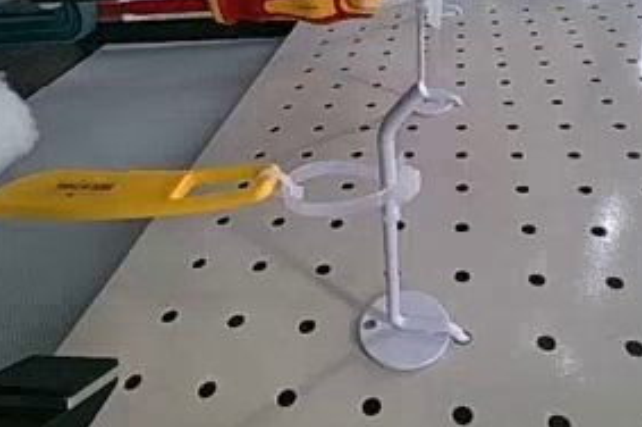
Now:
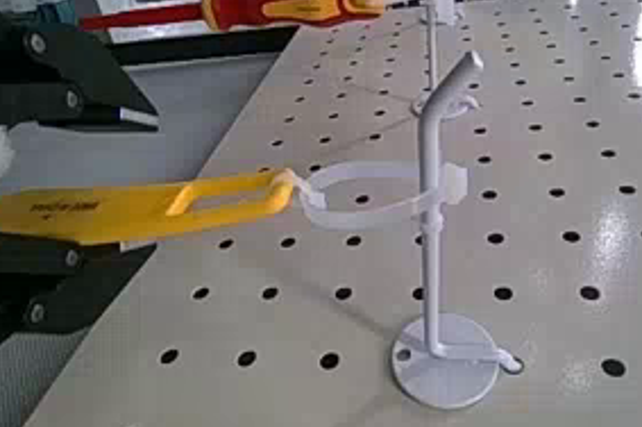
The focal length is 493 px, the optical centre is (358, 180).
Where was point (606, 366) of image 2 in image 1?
[541, 342]
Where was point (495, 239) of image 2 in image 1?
[461, 228]
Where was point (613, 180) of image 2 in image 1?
[574, 180]
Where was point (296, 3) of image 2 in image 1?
[295, 1]
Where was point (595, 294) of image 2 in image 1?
[541, 281]
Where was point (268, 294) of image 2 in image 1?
[258, 267]
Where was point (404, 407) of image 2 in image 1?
[366, 367]
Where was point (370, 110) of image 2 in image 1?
[363, 101]
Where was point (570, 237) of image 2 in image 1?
[528, 229]
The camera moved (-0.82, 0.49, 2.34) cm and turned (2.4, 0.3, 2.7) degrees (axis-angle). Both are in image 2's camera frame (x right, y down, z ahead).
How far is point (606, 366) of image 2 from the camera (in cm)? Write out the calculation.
Same point in image 1: (541, 342)
Lens distortion: small
Corrected for the turn = (541, 342) rotated by (-2.4, -0.3, -2.7) degrees = (549, 356)
Disparity in x = 549 − 606 = -57 px
Pixels from centre = 549 − 358 = 191 px
Depth = (focal length × move right − pixels from centre × move ahead) / disparity = (493 × (-0.82) − 191 × 2.34) / (-57) = (-404.26 − 446.94) / (-57) = -851.2 / (-57) = 14.9 cm
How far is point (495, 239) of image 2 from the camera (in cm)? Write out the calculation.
Same point in image 1: (461, 228)
Lens distortion: small
Corrected for the turn = (461, 228) rotated by (-2.4, -0.3, -2.7) degrees = (461, 244)
Disparity in x = 461 − 495 = -34 px
Pixels from centre = 461 − 358 = 103 px
Depth = (focal length × move right − pixels from centre × move ahead) / disparity = (493 × (-0.82) − 103 × 2.34) / (-34) = (-404.26 − 241.02) / (-34) = -645.28 / (-34) = 19.0 cm
